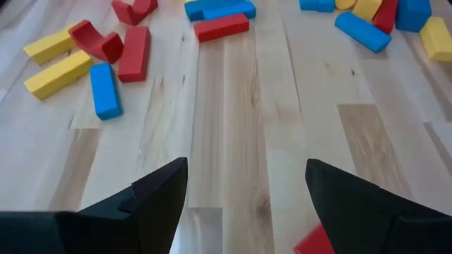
> To touch the red oblong block at 132,70 and then the blue block at 360,30, should the gripper travel to the right or left?
right
> If I add a logo on one half, which half makes it overlap the red oblong block at 132,70, right or left?
left
> Of right or left, which half of the picture lacks the blue block at 360,30?
left
> Which of the red oblong block at 132,70 or the blue block at 360,30 has the larger y coordinate if y increases upward in the image?
the blue block
